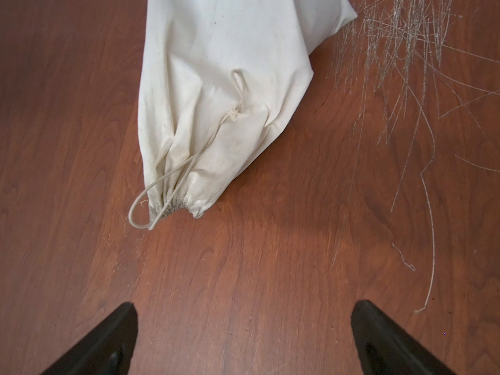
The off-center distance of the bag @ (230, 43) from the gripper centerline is 1.6 cm to the left.
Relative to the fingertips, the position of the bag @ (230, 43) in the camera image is higher.
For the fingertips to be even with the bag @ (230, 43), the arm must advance 16.6 cm.
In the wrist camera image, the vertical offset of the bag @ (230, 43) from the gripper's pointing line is 10.4 cm up.
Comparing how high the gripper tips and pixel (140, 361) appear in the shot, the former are higher.
